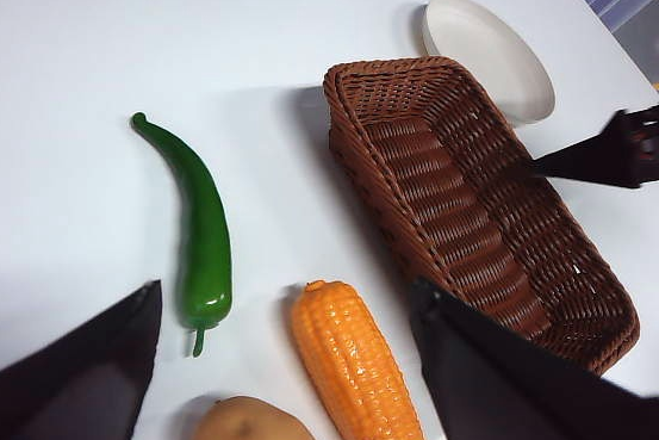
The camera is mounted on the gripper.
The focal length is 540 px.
Q1. how far forward along the gripper's axis is the green cucumber located at (207, 236) relative to the finger tips
A1. approx. 20.1 cm

Q2. How far does the camera sit from the tan potato located at (255, 439)?
A2. approx. 26.3 cm

Q3. Can you tell how far the orange corn located at (360, 379) is from the camera?
A3. approx. 31.9 cm

Q4. quick one: wrist camera frame, up or down for the fingers to point at the tan potato located at (255, 439)
A4. down

Q5. how far are the fingertips from the brown wicker basket located at (468, 200)?
A5. approx. 41.7 cm

Q6. How much should the claw move across and up or down to aim at the orange corn located at (360, 379)?
A6. 4.3 cm right; 14.5 cm down

Q7. Is the tan potato located at (255, 439) on the gripper's right or left side?
A7. left

Q8. Tell me which way, left or right, the TCP should go for the green cucumber located at (207, 236).
A8. left

